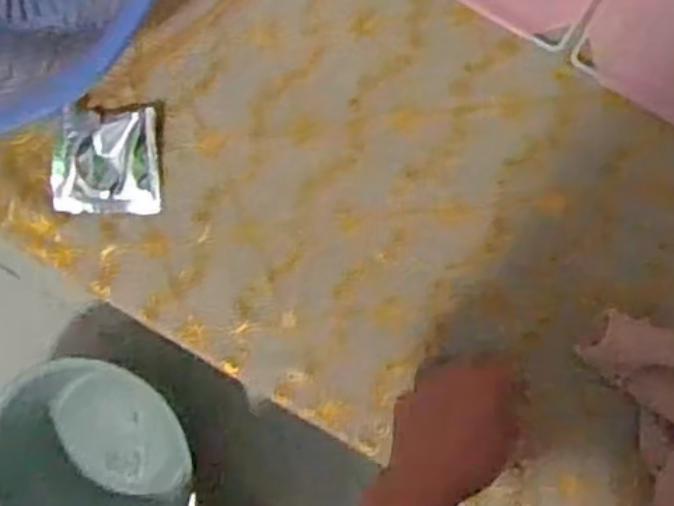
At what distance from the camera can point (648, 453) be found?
1.927 ft

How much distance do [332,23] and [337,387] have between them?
253mm

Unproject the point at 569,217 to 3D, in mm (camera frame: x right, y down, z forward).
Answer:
(159, -24, 586)

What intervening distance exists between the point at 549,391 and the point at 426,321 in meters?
0.098

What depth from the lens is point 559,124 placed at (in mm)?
572

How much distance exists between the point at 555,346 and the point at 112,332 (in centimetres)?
67.0

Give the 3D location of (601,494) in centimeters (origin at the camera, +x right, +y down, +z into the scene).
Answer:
(18.1, 16.4, 59.1)

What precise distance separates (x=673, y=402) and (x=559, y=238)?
0.134 metres

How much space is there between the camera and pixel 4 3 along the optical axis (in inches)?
23.94

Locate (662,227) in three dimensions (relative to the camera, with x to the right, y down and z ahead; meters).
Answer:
(0.219, -0.017, 0.576)

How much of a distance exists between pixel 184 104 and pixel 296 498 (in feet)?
1.648

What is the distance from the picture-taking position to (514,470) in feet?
1.967

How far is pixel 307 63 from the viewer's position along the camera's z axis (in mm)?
594

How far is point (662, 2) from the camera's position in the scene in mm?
547

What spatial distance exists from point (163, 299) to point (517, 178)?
0.869 feet

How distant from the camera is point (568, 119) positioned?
57.1cm

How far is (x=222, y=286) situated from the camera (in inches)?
24.38

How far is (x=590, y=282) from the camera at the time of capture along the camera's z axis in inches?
23.26
